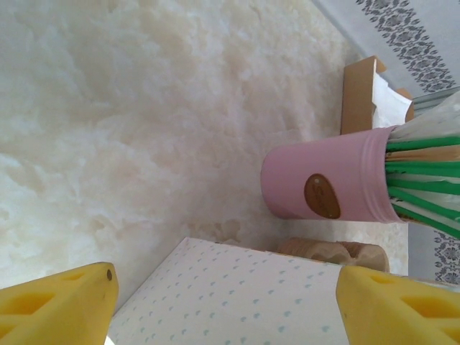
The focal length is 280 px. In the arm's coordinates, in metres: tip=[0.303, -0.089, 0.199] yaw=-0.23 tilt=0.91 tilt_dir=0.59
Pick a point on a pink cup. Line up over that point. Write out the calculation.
Pink cup: pixel (328, 179)
Going straight down, the gripper lands at: (78, 241)
Gap right in the image ≈ 0.215 m
Gap up in the image ≈ 0.063 m
Image right, in the arm's axes = (cos(yaw), sin(yaw)) = (cos(-0.23), sin(-0.23)) = (0.974, -0.228)
Image up, in the arm's axes = (-sin(yaw), cos(yaw)) = (0.228, 0.974)
Move = gap right × image right + gap up × image up = 0.215 × (0.974, -0.228) + 0.063 × (0.228, 0.974) = (0.224, 0.012) m
Target = tip + move = (0.303, -0.089) + (0.224, 0.012) = (0.527, -0.077) m
Length of the move = √(0.224² + 0.012²) = 0.224 m
Lined up before moving (within 0.02 m)? 0.224 ≥ 0.02, so no
